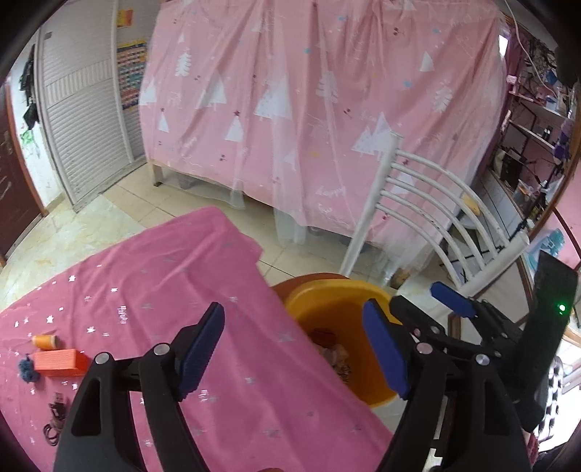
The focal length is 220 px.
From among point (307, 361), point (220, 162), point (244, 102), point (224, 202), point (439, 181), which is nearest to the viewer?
point (307, 361)

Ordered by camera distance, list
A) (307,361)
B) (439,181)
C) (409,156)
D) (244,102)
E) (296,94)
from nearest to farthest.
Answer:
(307,361)
(409,156)
(439,181)
(296,94)
(244,102)

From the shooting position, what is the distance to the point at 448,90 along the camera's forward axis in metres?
0.55

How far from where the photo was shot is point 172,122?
109.3 centimetres

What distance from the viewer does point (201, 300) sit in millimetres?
213

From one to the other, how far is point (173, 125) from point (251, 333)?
1.43 m

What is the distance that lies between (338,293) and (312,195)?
2.310ft

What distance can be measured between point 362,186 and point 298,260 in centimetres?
52.6

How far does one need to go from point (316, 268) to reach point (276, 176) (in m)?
0.52

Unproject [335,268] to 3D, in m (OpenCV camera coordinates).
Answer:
(0.238, 0.116, 1.207)

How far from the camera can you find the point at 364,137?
897 mm

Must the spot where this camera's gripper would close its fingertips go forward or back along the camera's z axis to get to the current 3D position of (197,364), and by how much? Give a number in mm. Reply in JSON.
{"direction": "back", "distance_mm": 55}

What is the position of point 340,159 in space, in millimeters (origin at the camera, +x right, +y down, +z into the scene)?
(216, -395, 929)

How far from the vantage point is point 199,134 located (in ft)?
3.60

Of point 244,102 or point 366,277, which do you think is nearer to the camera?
point 244,102

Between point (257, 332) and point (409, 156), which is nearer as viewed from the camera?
point (257, 332)

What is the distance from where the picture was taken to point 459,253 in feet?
1.16

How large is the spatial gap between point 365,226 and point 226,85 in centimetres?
100.0

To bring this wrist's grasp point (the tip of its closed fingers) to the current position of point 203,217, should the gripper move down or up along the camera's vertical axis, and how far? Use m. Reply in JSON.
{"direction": "up", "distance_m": 0.077}

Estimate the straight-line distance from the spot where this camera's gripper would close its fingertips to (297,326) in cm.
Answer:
9.1

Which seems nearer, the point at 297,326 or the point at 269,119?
the point at 297,326

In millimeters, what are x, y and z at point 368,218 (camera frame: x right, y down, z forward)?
(189, -71, 529)

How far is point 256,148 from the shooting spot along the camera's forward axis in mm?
1037

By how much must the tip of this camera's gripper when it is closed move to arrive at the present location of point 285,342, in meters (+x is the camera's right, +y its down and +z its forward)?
(-0.006, 0.054, 0.065)

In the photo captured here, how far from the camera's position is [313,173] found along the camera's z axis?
97.9cm

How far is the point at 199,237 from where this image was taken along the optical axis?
0.876 ft

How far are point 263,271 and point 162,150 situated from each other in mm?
1100
